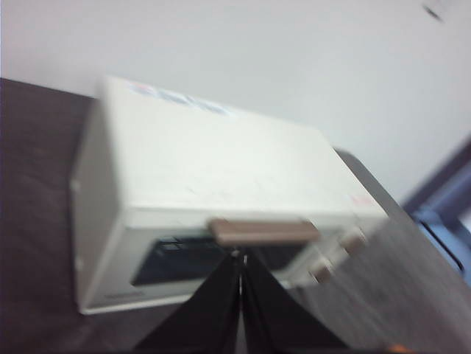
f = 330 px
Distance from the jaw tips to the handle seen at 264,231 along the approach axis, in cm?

Along the gripper's pointing direction, the handle seen at 264,231 lies ahead of the fingertips by 18.7 centimetres.

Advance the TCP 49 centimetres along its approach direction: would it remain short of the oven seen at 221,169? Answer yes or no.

no

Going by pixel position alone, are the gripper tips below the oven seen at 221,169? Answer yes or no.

Yes.

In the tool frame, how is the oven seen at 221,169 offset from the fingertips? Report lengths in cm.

Measured from the fingertips in the tool frame, the oven seen at 221,169 lies 2.1 centimetres to the left, 4.4 centimetres down and 22.6 centimetres forward.

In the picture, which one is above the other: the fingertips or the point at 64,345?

In the picture, the fingertips are above the point at 64,345.

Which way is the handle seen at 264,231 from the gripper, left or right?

To line up with the handle seen at 264,231, the gripper must shift right.

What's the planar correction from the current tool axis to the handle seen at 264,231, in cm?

The in-plane displacement from the gripper axis to the handle seen at 264,231 amounts to 2.2 centimetres to the right and 9.5 centimetres down.

